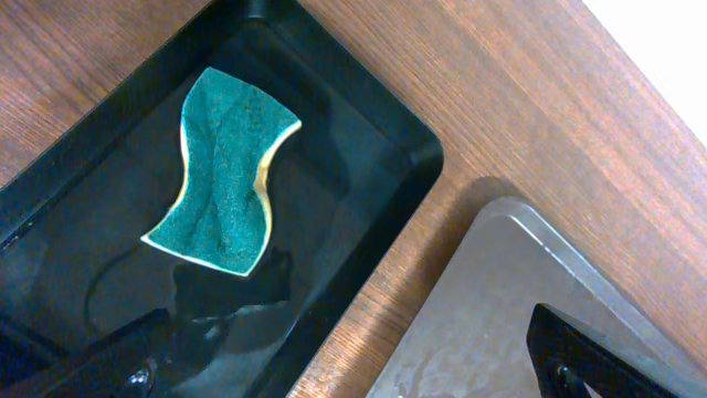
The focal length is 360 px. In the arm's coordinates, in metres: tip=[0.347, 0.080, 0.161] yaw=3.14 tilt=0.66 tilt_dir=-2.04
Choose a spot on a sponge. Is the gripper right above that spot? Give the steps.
Sponge: at (214, 228)
Spot straight below the gripper: (274, 273)
Offset right in the picture ≈ -0.041 m
Offset up in the picture ≈ 0.030 m
Picture right, in the arm's axes = (cos(yaw), sin(yaw)) = (cos(3.14), sin(3.14)) = (-1.000, 0.002)
Picture up, in the arm's axes = (-sin(yaw), cos(yaw)) = (-0.002, -1.000)
Move = offset right × picture right + offset up × picture up = -0.041 × (-1.000, 0.002) + 0.030 × (-0.002, -1.000) = (0.041, -0.030) m
Target = tip + move = (0.347, 0.080) + (0.041, -0.030) = (0.388, 0.050) m
Length of the move = √(0.041² + (-0.030)²) = 0.051 m
Lined up (within 0.02 m)? 0.051 ≥ 0.02, so no
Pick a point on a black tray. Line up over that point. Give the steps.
Black tray: at (86, 280)
Spot straight below the gripper: (274, 273)
Offset right in the picture ≈ -0.114 m
Offset up in the picture ≈ -0.002 m
Picture right, in the arm's axes = (cos(yaw), sin(yaw)) = (cos(3.14), sin(3.14)) = (-1.000, 0.002)
Picture up, in the arm's axes = (-sin(yaw), cos(yaw)) = (-0.002, -1.000)
Move = offset right × picture right + offset up × picture up = -0.114 × (-1.000, 0.002) + (-0.002) × (-0.002, -1.000) = (0.114, 0.002) m
Target = tip + move = (0.347, 0.080) + (0.114, 0.002) = (0.461, 0.082) m
Length of the move = √(0.114² + 0.002²) = 0.114 m
Lined up already (within 0.02 m)? 0.114 ≥ 0.02, so no
